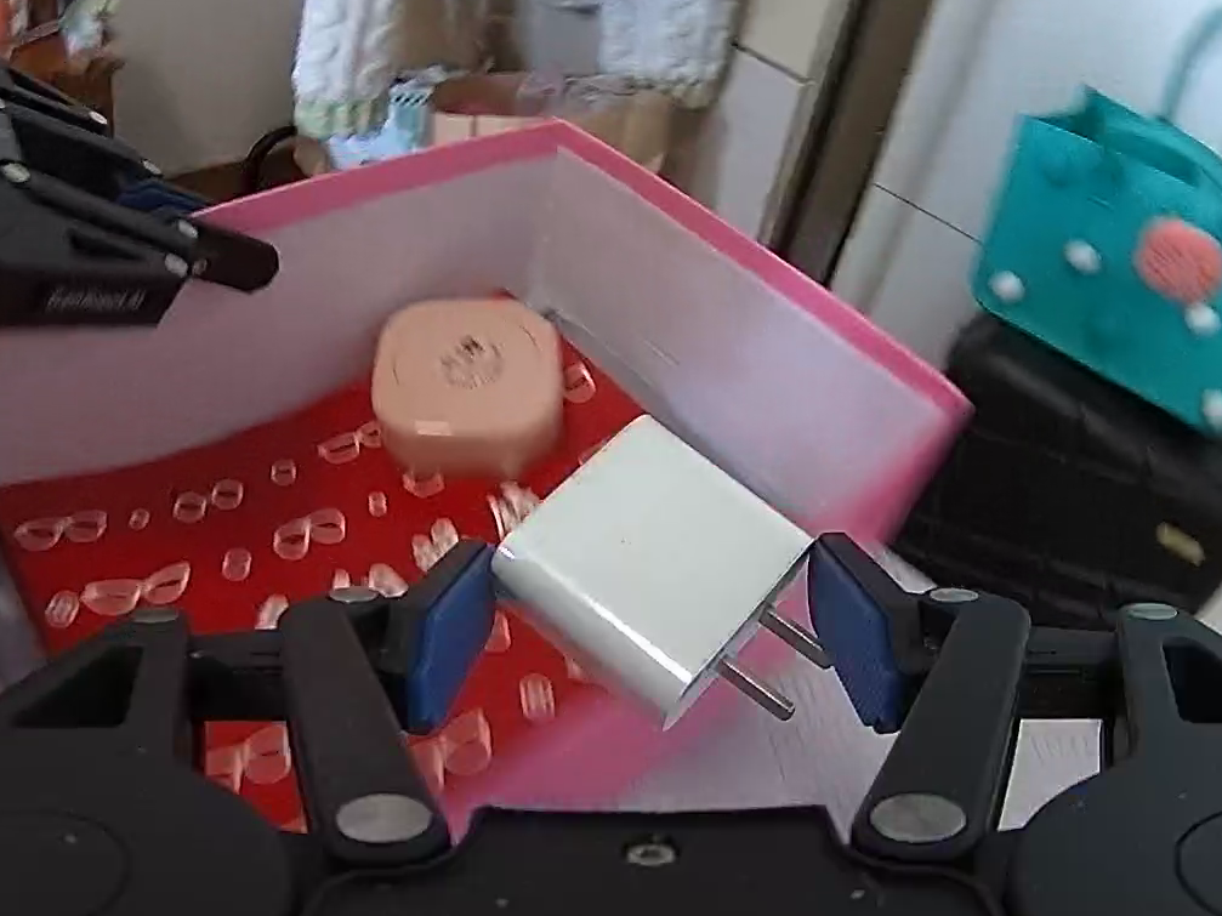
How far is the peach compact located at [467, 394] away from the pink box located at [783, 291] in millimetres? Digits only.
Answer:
122
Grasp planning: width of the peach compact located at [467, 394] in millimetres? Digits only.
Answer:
74
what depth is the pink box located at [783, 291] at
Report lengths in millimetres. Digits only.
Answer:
323
